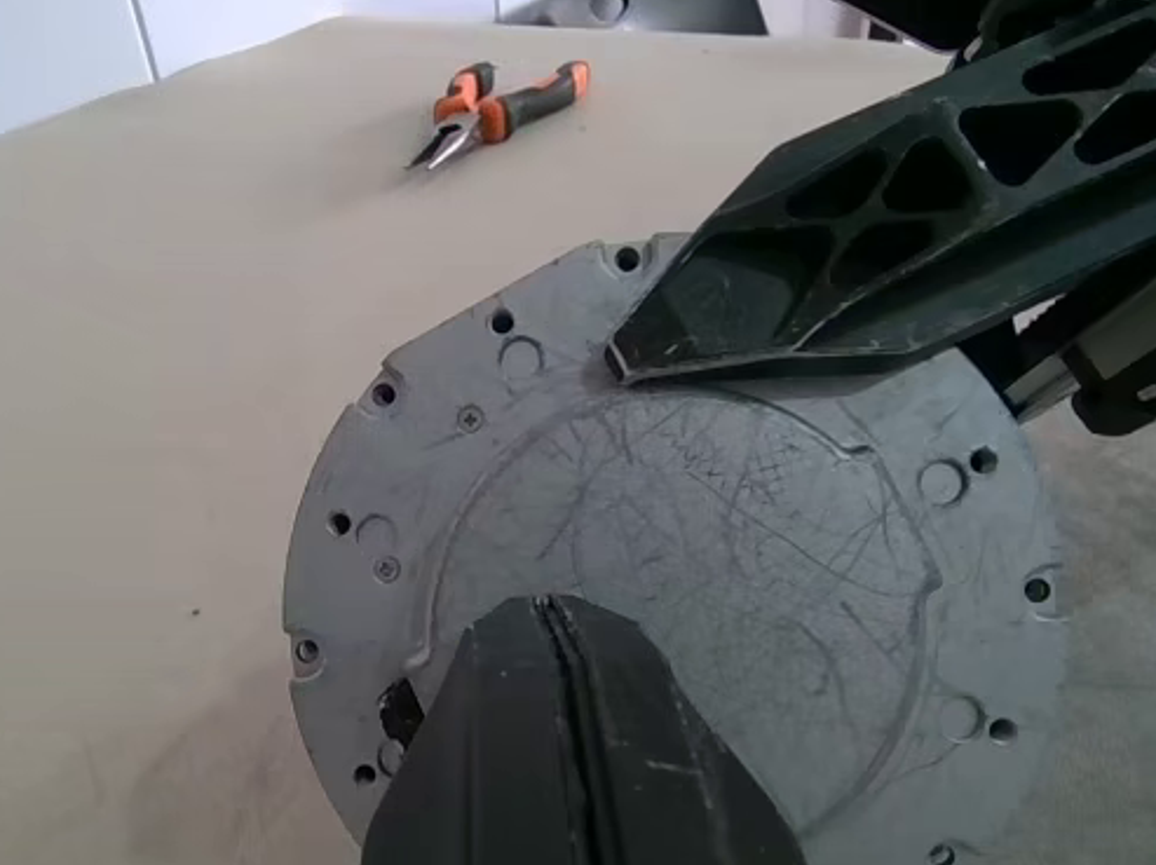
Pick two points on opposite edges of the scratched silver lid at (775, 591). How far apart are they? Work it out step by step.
Physical size ≈ 9.1 cm
Opposite edges: (306, 492), (1063, 652)
Apparent size = √((1063 − 306)² + (652 − 492)²) = 774 px
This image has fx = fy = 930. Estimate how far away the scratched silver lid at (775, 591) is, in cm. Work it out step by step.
Depth = focal length × physical size ÷ apparent size = 930 × 9.1 ÷ 774 = 10.9 cm
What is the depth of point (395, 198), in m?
0.405
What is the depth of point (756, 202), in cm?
10.4
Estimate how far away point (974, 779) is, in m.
0.104
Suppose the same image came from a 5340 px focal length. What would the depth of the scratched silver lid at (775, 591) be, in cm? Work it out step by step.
Depth = focal length × physical size ÷ apparent size = 5340 × 9.1 ÷ 774 = 62.8 cm
